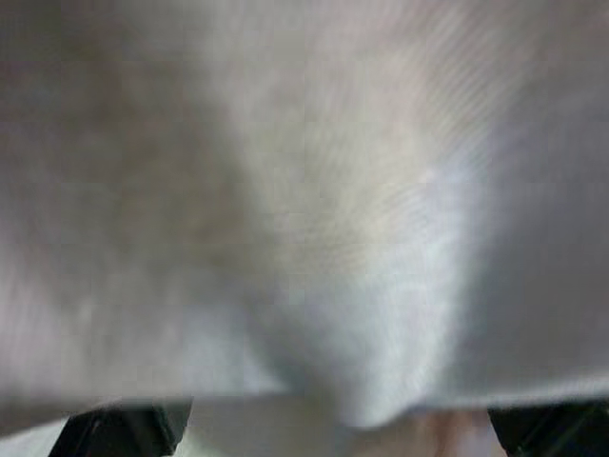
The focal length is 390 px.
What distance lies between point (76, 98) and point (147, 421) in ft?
0.194

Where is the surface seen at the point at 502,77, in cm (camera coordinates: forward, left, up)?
(7.7, -3.8, 2.9)

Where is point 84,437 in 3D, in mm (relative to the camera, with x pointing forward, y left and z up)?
(63, 36, -34)

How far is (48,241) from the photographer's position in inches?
2.43

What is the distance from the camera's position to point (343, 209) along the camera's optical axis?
0.073 m

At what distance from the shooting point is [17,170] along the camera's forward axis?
0.189ft

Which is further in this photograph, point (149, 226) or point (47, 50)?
point (149, 226)

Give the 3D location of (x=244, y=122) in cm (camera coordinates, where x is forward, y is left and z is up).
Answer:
(6.3, 1.1, 1.7)

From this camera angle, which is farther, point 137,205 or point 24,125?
point 137,205

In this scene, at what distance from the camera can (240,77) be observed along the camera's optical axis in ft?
0.203

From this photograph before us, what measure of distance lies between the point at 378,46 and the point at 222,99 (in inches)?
0.98

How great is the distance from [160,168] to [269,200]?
0.019m

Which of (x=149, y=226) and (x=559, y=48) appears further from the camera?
(x=149, y=226)

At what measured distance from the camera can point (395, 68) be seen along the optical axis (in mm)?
59

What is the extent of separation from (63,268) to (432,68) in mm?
68

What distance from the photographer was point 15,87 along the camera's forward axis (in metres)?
0.055

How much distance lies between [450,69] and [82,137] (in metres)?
0.060

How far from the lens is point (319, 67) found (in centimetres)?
6.9

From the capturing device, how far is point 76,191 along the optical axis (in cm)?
6.7

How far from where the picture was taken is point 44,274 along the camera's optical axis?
0.062 meters
